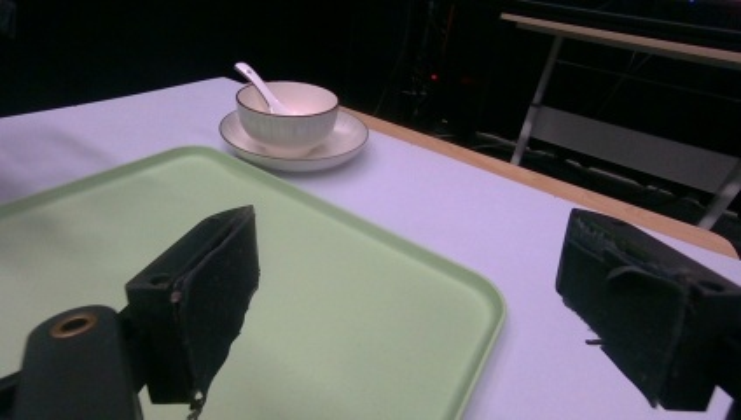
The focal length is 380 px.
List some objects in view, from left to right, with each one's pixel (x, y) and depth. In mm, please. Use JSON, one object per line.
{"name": "white spoon", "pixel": [277, 107], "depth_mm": 454}
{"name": "white bowl", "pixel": [311, 119], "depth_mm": 396}
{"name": "green tray", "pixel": [348, 317], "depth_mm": 267}
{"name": "white saucer", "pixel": [350, 135], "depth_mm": 484}

